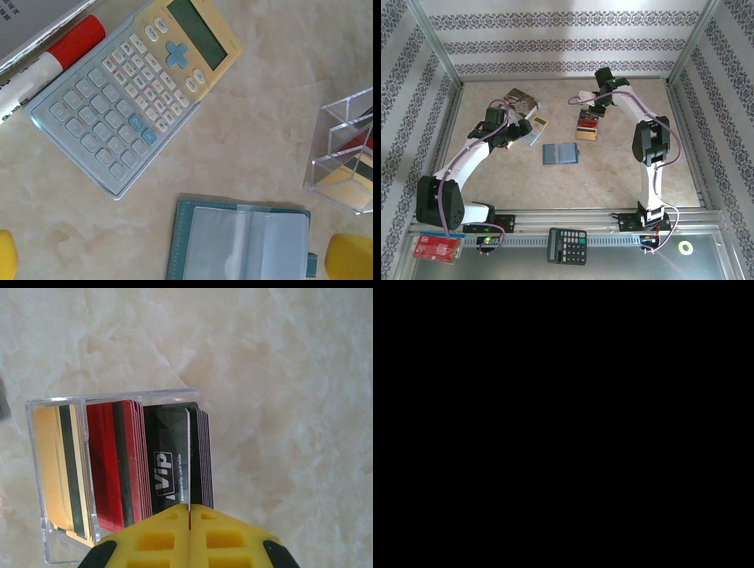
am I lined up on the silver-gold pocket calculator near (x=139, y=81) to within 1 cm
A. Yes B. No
B
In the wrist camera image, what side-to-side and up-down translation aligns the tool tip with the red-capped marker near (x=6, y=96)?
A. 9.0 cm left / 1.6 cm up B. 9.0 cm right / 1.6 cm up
A
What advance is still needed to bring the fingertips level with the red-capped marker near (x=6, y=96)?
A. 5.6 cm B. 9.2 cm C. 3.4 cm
B
